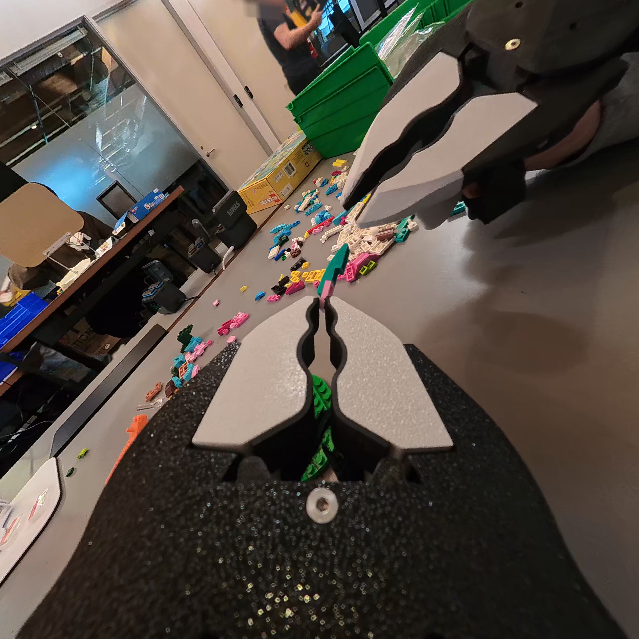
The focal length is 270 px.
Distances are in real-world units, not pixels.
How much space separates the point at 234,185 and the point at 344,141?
4.002 meters

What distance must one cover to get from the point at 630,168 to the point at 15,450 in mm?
2560

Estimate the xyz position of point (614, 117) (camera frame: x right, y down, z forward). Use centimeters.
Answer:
(17.0, -11.6, 15.5)

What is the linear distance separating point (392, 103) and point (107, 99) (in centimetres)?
438.9

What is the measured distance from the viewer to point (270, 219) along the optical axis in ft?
1.888

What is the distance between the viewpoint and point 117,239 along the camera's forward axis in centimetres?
169.8

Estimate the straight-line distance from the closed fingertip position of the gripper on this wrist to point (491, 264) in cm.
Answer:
12.8

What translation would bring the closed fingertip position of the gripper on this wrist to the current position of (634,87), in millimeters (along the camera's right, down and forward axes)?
(170, -116, 1)

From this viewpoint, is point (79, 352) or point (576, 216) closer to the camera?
point (576, 216)

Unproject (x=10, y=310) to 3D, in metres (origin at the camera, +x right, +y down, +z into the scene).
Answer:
(-1.818, -0.054, 1.577)

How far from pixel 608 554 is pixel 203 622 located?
126 millimetres

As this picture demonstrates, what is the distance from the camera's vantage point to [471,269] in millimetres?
191

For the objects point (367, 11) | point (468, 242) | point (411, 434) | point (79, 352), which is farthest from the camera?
point (79, 352)

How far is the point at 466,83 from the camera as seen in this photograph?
0.485 ft

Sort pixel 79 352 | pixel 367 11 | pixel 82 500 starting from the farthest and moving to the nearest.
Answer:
1. pixel 79 352
2. pixel 367 11
3. pixel 82 500

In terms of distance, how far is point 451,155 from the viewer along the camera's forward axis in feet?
0.430

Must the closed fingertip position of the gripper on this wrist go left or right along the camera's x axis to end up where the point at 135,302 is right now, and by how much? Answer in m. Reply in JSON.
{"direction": "left", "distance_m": 1.085}

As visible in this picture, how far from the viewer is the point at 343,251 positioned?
153 millimetres

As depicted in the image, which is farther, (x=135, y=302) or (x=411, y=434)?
(x=135, y=302)

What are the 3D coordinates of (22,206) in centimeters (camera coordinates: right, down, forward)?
(-129.5, -49.2, 117.0)

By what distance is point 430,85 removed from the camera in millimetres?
143

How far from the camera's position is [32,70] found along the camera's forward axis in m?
2.611

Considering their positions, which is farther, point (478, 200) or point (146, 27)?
point (146, 27)

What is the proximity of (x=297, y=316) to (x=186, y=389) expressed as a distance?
0.049 meters

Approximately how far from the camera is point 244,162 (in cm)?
402.1

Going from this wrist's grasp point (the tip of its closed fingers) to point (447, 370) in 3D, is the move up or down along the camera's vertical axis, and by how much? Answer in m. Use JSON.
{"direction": "down", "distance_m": 0.039}

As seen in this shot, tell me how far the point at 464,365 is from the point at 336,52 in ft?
16.493
